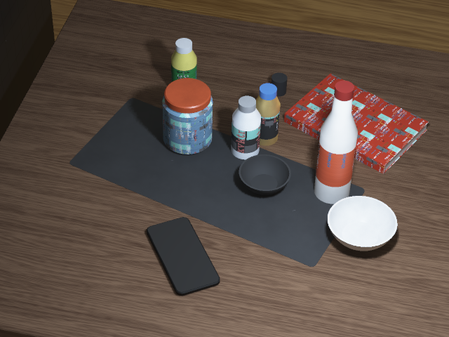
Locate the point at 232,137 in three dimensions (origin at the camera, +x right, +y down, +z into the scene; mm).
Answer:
(14, -53, 1977)

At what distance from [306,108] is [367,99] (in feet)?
0.376

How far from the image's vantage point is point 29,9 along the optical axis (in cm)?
225.1

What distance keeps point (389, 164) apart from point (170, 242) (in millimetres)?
416

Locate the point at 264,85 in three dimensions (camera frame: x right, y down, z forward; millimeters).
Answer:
(68, -142, 1962)

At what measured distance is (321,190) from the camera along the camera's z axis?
190.8cm

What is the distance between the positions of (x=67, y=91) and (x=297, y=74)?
0.430m

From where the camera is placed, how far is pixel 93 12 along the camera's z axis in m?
2.285

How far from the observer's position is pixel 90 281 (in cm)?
178.7

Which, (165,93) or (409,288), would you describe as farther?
(165,93)

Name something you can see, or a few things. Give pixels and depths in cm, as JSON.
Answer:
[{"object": "book", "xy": [372, 119], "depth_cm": 204.4}, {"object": "cylinder", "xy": [280, 83], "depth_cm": 209.2}]

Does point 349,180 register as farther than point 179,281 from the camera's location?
Yes

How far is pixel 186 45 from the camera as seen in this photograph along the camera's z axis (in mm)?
2039

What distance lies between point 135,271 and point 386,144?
507 millimetres

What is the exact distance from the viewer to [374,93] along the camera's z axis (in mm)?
2127

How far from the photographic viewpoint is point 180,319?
1738mm

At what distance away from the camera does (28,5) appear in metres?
2.243
